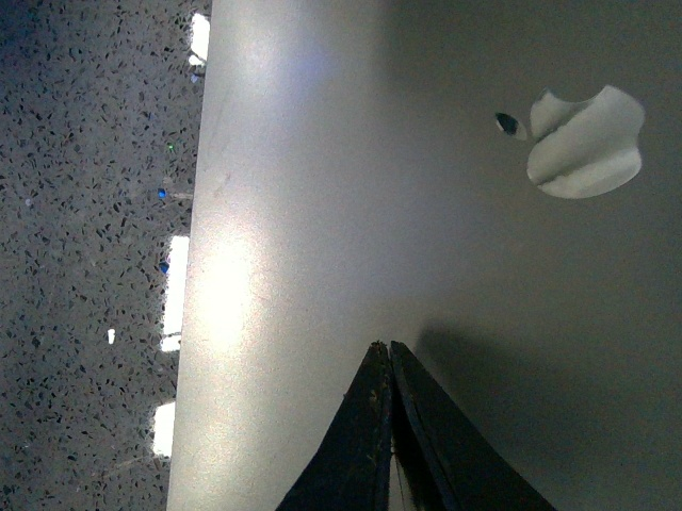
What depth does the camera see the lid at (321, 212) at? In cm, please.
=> 11.5 centimeters
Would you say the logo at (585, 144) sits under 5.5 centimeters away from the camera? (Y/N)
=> N
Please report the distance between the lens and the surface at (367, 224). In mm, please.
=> 112 millimeters
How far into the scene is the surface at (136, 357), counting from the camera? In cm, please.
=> 14.7 centimeters
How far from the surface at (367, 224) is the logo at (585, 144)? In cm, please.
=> 5.9 centimeters
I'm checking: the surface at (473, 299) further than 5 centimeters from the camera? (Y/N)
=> Y
